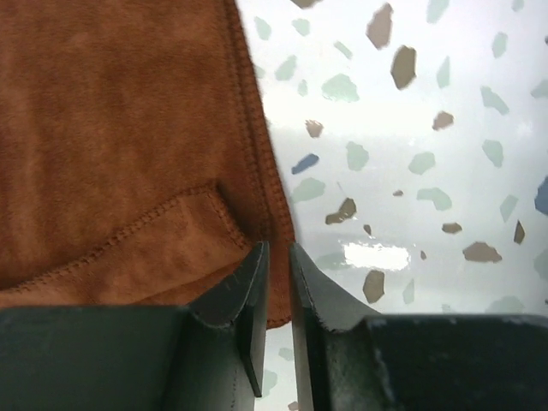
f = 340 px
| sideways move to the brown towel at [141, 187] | Left: 7.7 centimeters |
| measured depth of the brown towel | 19.0 centimeters |
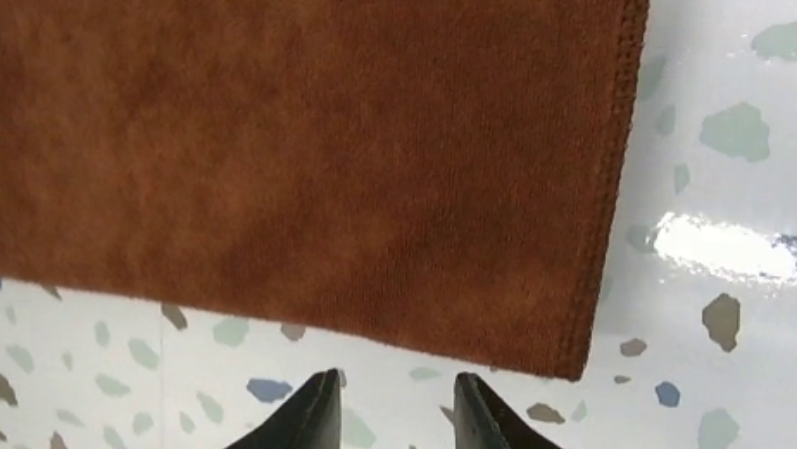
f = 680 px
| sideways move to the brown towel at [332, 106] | Left: 2.0 centimeters |
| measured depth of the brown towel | 21.0 centimeters |
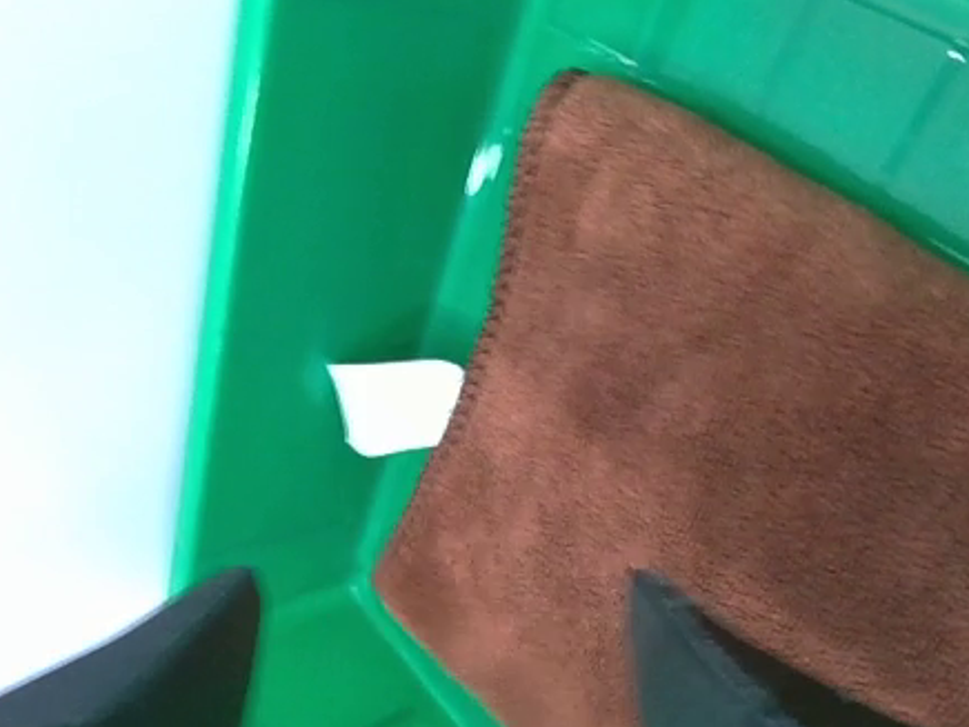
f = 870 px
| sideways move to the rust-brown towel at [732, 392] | Right: 5.2 centimeters |
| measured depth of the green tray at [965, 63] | 12.6 centimeters |
